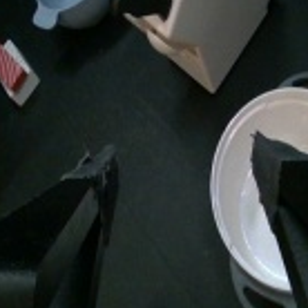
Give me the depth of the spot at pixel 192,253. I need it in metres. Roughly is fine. It's about 0.37 m away.
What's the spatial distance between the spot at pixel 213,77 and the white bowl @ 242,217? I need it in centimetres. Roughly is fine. Best guess: 12 cm.
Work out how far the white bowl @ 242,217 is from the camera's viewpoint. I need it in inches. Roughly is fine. I'd estimate 13 in.
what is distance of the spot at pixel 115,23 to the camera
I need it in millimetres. Approximately 527 mm.
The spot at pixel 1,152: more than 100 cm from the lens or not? nope
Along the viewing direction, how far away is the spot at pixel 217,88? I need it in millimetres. It's about 413 mm away.
